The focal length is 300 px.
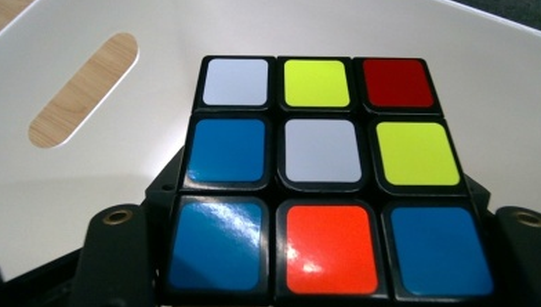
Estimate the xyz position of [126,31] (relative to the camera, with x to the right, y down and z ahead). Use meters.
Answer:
(-0.086, -0.073, 0.180)

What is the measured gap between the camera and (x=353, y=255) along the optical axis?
0.047 metres

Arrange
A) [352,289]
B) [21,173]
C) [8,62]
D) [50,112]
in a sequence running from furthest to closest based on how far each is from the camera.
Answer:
[50,112] → [21,173] → [8,62] → [352,289]

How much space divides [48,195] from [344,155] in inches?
7.50

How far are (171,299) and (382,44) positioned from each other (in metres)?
0.141

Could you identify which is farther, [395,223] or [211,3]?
[211,3]

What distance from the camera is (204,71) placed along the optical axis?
2.67 inches

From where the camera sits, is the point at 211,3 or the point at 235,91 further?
the point at 211,3

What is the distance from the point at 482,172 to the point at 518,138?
0.034m

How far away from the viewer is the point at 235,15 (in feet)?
0.605

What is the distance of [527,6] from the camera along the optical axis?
1.022 m

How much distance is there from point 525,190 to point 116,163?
254 millimetres

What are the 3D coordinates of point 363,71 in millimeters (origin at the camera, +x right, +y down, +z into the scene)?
(21, -18, 67)

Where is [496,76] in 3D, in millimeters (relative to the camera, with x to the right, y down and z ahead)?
(95, -32, 122)

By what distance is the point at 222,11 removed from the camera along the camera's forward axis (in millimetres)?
187

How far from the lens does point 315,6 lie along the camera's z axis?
0.147 m

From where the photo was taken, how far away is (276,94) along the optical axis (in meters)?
0.064

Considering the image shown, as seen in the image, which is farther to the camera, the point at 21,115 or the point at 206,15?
the point at 206,15

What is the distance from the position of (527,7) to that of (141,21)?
1.365 metres

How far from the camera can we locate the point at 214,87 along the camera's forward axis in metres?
0.065

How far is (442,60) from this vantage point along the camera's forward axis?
131 millimetres

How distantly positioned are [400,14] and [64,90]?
32.5cm

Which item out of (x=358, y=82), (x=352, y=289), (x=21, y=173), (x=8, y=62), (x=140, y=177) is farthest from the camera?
(x=140, y=177)
